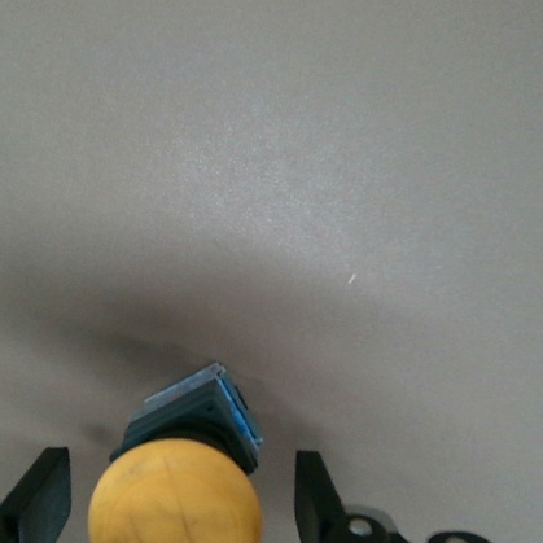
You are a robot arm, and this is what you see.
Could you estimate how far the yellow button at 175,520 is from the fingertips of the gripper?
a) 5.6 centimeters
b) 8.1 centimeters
a) 5.6 centimeters
